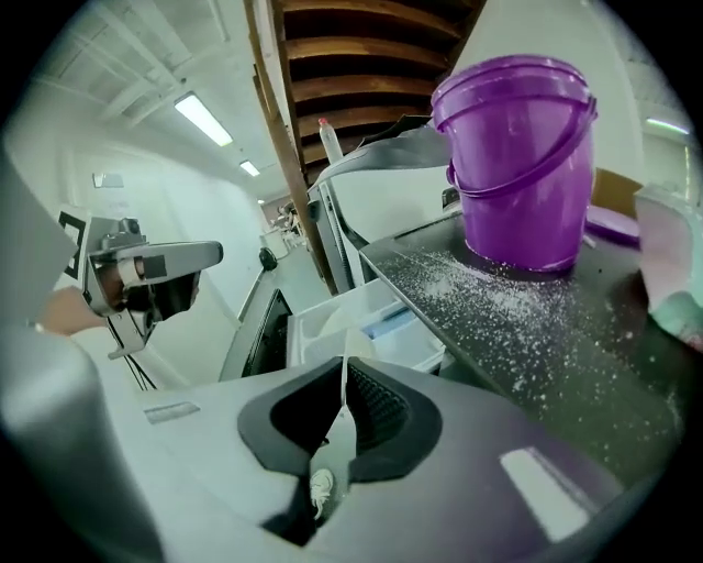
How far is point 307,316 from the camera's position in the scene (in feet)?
0.776

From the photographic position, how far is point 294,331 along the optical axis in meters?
0.207

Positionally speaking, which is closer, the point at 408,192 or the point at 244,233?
the point at 408,192

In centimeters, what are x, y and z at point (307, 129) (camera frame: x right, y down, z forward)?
(-29.9, -105.5, 94.6)

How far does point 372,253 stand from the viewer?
233 mm

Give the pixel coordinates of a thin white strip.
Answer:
(347,345)

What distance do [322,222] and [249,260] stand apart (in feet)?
8.923

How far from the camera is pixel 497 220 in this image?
11.2 centimetres

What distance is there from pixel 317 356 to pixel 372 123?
1.606m

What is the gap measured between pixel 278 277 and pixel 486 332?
3142mm

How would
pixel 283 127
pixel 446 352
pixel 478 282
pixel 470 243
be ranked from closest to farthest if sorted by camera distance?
pixel 446 352
pixel 478 282
pixel 470 243
pixel 283 127

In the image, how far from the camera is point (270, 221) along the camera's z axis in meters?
4.074

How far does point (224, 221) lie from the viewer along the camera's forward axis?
232.3 cm

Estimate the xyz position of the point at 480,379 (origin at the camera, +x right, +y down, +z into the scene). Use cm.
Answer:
(6.6, 5.2, 6.2)

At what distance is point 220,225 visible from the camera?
215.1cm

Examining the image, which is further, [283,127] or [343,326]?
[283,127]

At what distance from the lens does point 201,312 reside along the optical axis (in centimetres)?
124.9

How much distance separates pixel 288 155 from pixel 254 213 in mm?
3230
